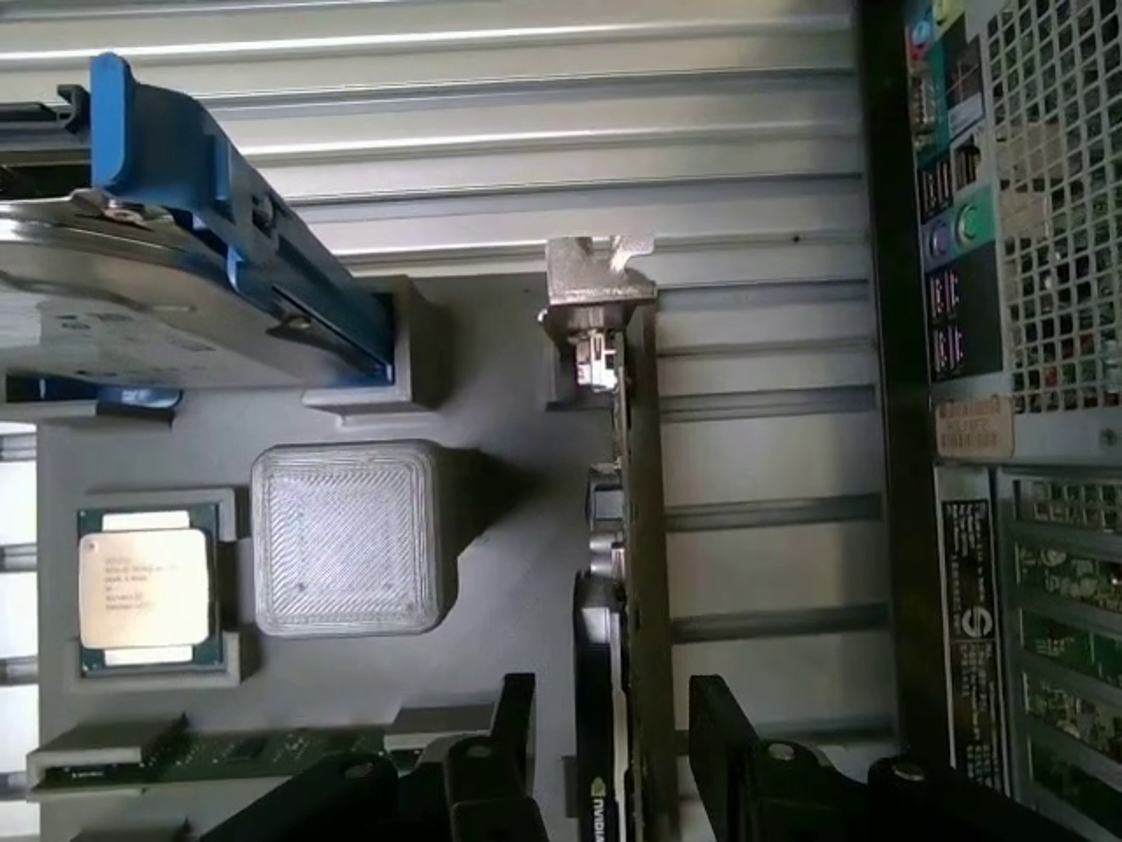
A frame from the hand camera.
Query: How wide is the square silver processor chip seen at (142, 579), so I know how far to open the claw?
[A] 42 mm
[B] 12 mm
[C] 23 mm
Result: A
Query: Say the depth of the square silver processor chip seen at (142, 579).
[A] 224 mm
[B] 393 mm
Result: A
